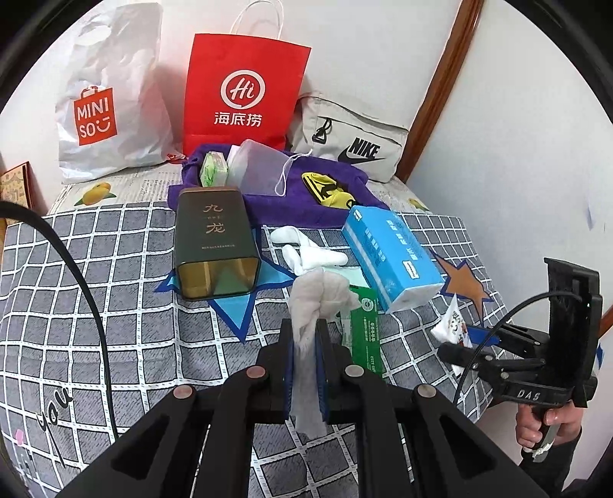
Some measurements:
Which is the closer of the two, the green packet near column 364, row 337 or the blue tissue pack near column 391, row 253?
[1] the green packet
[2] the blue tissue pack
1
depth of the red paper bag near column 245, row 92
[1] 7.6cm
[2] 35.0cm
[3] 16.3cm
2
From the camera, how far is the dark green tin near column 215, row 241?
[1] 12.2cm
[2] 20.5cm
2
quick q: the purple cloth near column 291, row 203 farther from cam than the grey-white cloth near column 320, row 289?
[1] Yes
[2] No
1
Estimate the distance between the camera and the Nike pouch near column 353, row 138.
[1] 23.0cm
[2] 48.1cm
2
What's the spatial distance between the blue tissue pack near column 391, row 253 and the red paper bag near column 245, row 92?
[1] 64.2cm
[2] 39.0cm
2
How far is the spot at column 403, row 375 from where the picture was taken?
[1] 37.4cm
[2] 14.4cm
[3] 23.2cm
3
